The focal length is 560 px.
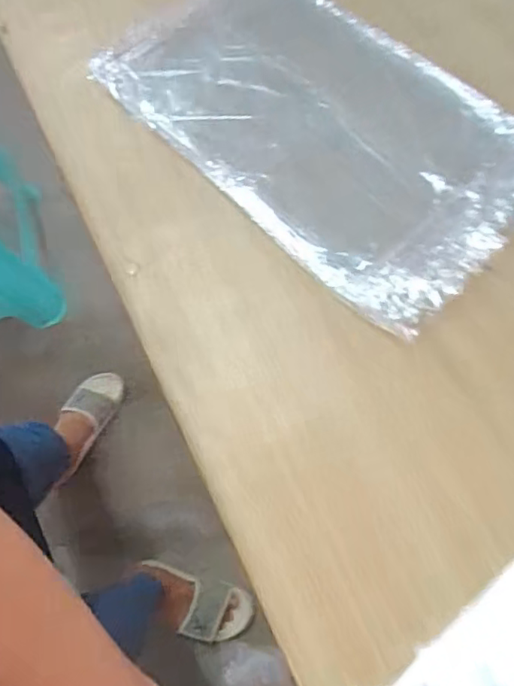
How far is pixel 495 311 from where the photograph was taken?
40.7 centimetres

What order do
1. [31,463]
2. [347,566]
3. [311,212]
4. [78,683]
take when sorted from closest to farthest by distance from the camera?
[78,683] < [347,566] < [311,212] < [31,463]

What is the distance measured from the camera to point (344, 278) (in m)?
0.431

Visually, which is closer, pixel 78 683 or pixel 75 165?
pixel 78 683

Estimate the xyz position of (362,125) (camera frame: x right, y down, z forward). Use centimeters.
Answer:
(9.5, -19.5, 48.5)

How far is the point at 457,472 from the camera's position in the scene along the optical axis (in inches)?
15.51

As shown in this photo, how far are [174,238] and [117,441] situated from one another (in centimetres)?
98.1

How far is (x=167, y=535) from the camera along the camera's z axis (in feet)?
4.254

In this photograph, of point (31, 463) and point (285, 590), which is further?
point (31, 463)

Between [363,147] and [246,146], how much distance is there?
103mm

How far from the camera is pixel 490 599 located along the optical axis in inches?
13.24

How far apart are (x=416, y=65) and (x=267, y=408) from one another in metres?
0.341

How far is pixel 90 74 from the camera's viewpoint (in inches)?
20.75

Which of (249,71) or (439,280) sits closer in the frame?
(439,280)

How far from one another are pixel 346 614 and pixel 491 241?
284 millimetres

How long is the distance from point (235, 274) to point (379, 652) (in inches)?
10.91

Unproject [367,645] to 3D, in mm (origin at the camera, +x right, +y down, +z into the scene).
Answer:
(72, 192, 373)

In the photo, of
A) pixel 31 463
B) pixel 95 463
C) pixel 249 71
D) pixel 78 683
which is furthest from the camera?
pixel 95 463

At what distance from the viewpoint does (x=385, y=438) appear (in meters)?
0.409

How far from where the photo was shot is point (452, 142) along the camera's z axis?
0.458 metres

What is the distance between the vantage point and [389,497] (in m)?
0.401

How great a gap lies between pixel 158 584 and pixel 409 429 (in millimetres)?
974

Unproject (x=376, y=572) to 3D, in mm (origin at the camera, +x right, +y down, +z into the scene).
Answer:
(81, 154, 388)
